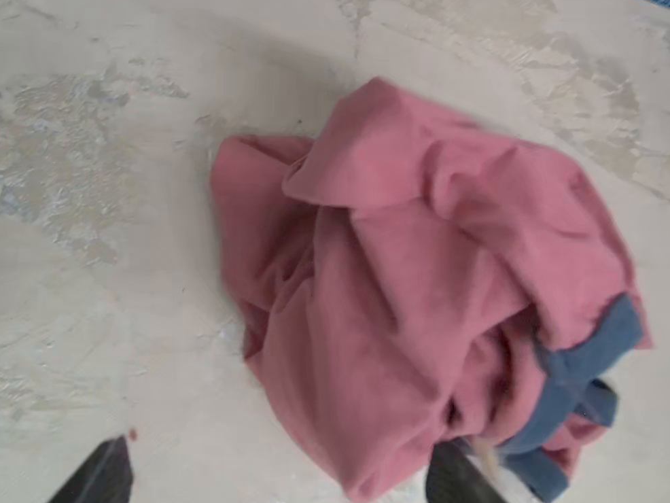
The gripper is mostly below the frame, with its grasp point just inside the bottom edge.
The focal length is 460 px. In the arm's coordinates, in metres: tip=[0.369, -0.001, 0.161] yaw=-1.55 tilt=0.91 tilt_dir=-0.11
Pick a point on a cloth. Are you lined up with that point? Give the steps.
Cloth: at (422, 244)
Going straight down, the gripper lands at: (227, 449)
Offset right in the image ~ 0.058 m
Offset up in the image ~ 0.063 m
Image right, in the arm's axes = (cos(yaw), sin(yaw)) = (cos(-1.55), sin(-1.55)) = (0.021, -1.000)
Image up, in the arm's axes = (-sin(yaw), cos(yaw)) = (1.000, 0.021)
Move = offset right * image right + offset up * image up = 0.058 * (0.021, -1.000) + 0.063 * (1.000, 0.021) = (0.064, -0.057) m
Target = tip + move = (0.369, -0.001) + (0.064, -0.057) = (0.433, -0.058) m
Distance to move = sqrt(0.064**2 + (-0.057)**2) = 0.086 m
Lined up (within 0.02 m)? 0.086 >= 0.02, so no
